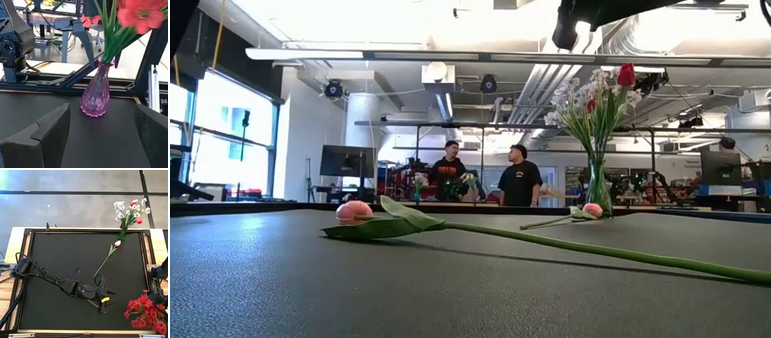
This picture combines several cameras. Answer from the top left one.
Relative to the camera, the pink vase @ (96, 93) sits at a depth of 329 millimeters.
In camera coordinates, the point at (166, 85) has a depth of 482 millimeters.
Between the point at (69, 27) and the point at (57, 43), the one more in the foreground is the point at (69, 27).
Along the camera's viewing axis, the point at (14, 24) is 341 millimeters out.
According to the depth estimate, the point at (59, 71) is 513 millimeters from the camera.
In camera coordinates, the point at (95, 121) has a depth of 347 millimeters.
